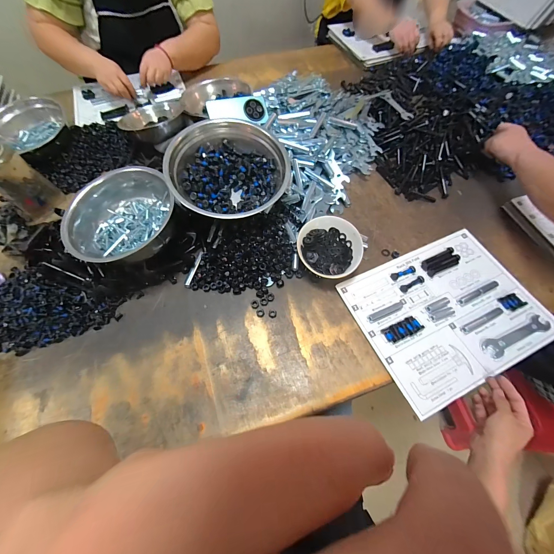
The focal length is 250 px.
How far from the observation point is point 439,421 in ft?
3.43

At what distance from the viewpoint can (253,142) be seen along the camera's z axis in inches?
22.53

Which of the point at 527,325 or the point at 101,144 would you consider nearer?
the point at 527,325

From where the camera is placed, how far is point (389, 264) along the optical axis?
56.2cm

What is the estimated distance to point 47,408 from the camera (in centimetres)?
43.3

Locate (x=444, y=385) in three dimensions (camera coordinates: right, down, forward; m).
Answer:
(0.303, 0.196, 0.444)

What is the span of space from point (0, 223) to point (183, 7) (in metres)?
0.90

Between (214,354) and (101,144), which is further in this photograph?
(101,144)

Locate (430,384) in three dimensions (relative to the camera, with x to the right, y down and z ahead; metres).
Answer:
(0.278, 0.195, 0.445)

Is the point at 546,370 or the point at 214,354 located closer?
the point at 214,354

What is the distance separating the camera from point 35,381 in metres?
0.46

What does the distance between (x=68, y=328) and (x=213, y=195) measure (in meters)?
0.40

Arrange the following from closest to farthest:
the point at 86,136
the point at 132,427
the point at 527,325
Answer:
the point at 132,427
the point at 527,325
the point at 86,136

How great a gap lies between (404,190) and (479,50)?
76.9 centimetres

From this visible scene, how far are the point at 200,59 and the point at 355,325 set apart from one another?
109.1 centimetres

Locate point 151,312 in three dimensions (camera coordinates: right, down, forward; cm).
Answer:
(-26.1, 7.5, 51.2)

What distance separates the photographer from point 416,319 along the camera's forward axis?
49.4cm

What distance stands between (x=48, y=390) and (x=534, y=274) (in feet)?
3.38

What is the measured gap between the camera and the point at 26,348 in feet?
1.56

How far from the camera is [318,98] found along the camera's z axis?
753mm

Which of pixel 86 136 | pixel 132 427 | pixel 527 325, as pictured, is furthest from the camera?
pixel 86 136

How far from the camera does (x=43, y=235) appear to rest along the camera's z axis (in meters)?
0.53

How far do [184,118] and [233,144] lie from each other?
0.830 ft
